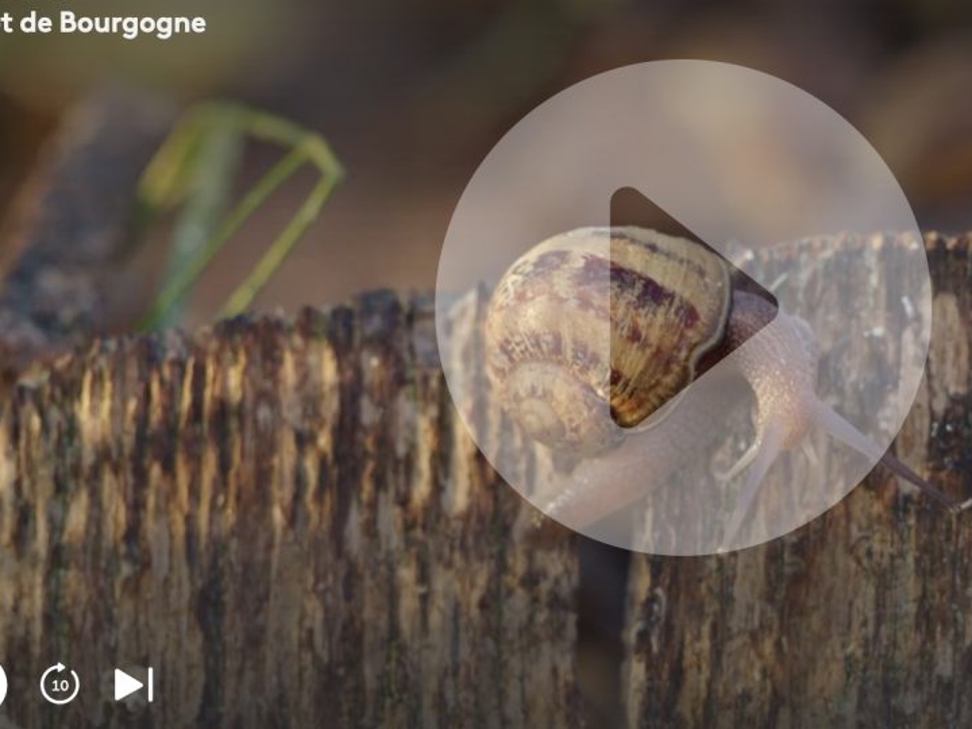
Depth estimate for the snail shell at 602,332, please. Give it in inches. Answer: 7.5 in
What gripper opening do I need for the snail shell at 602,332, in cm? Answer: 3.0 cm
